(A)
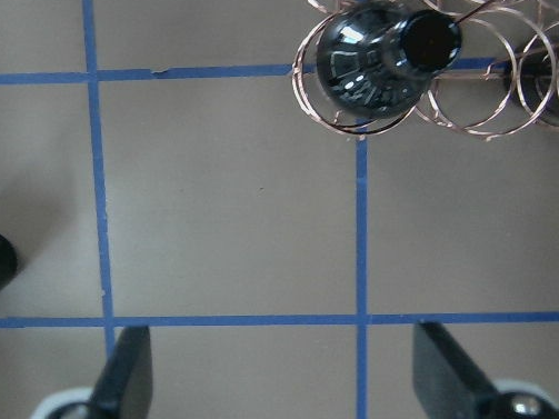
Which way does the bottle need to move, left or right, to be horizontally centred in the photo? left
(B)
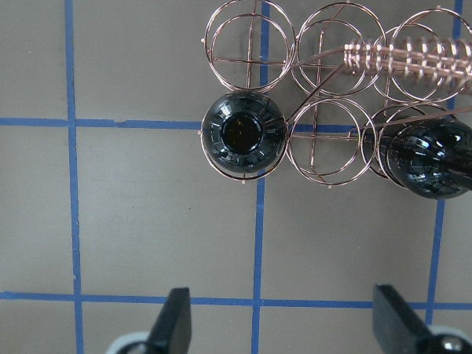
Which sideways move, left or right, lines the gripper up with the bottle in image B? right
